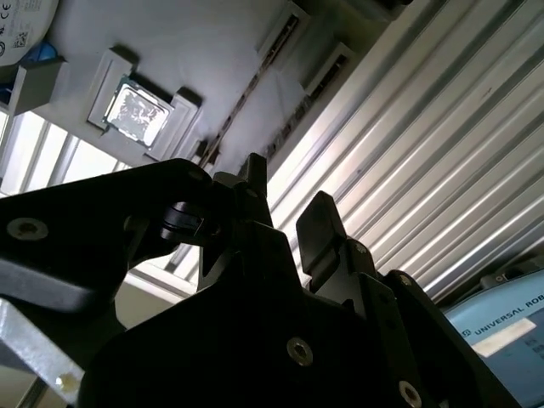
Q: distance from camera to pixel (x=496, y=194)? Tell me briefly.
A: Pixel (x=496, y=194) sits about 274 mm away.
Q: Pixel (x=42, y=290) — depth? Tell me briefly.
A: It's 62 mm away.
Q: Please report the distance between the lens and pixel (x=315, y=233). Tell me briefly.
A: Pixel (x=315, y=233) sits about 135 mm away.
Q: Between pixel (x=407, y=142) and pixel (x=315, y=233), what's the distance? Tell me briefly.
A: ~155 mm
Q: How far away does pixel (x=407, y=142) sit from the point where this was shot? Tell me briefly.
A: Roughly 251 mm.
